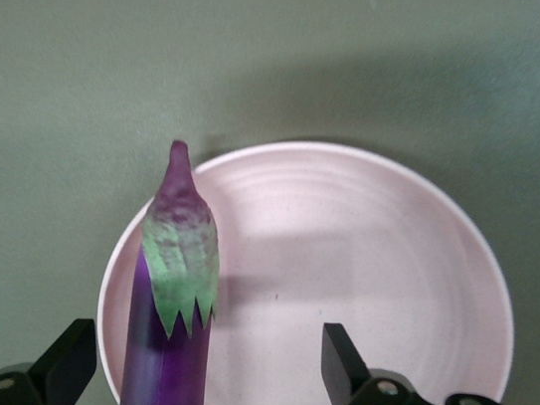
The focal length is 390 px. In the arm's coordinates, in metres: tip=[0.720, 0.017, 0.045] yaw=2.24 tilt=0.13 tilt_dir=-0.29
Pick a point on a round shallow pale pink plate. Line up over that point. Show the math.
Round shallow pale pink plate: at (335, 235)
Going straight down, the gripper lands at: (209, 344)
Offset right in the image ≈ 0.058 m
Offset up in the image ≈ 0.037 m
Image right, in the arm's axes = (cos(yaw), sin(yaw)) = (cos(2.24), sin(2.24)) = (-0.620, 0.784)
Image up, in the arm's axes = (-sin(yaw), cos(yaw)) = (-0.784, -0.620)
Move = offset right × image right + offset up × image up = 0.058 × (-0.620, 0.784) + 0.037 × (-0.784, -0.620) = (-0.065, 0.023) m
New position = tip + move = (0.720, 0.017) + (-0.065, 0.023) = (0.655, 0.040) m
Length of the move = √((-0.065)² + 0.023²) = 0.069 m
Already lined up (within 0.02 m)? 0.069 ≥ 0.02, so no
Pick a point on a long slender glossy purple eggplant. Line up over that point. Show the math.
Long slender glossy purple eggplant: at (174, 294)
Going straight down, the gripper lands at: (209, 344)
Offset right in the image ≈ -0.013 m
Offset up in the image ≈ 0.026 m
Image right, in the arm's axes = (cos(yaw), sin(yaw)) = (cos(2.24), sin(2.24)) = (-0.620, 0.784)
Image up, in the arm's axes = (-sin(yaw), cos(yaw)) = (-0.784, -0.620)
Move = offset right × image right + offset up × image up = -0.013 × (-0.620, 0.784) + 0.026 × (-0.784, -0.620) = (-0.012, -0.026) m
New position = tip + move = (0.720, 0.017) + (-0.012, -0.026) = (0.708, -0.009) m
Length of the move = √((-0.012)² + (-0.026)²) = 0.029 m
Already lined up (within 0.02 m)? 0.029 ≥ 0.02, so no
